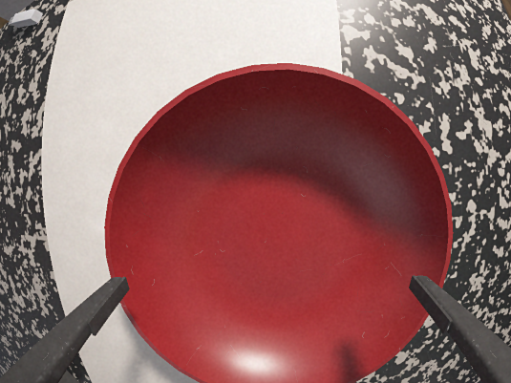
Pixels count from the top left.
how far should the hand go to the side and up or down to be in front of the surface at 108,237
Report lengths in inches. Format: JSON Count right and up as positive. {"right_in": -2.9, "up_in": 0.4}
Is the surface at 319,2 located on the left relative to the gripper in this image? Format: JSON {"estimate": false}
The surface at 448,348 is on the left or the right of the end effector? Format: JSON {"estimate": "right"}
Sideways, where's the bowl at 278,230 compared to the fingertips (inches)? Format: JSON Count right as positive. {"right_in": 0.2}
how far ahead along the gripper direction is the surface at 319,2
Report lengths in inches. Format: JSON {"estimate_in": 3.2}
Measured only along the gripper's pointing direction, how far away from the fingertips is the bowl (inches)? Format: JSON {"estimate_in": 2.2}
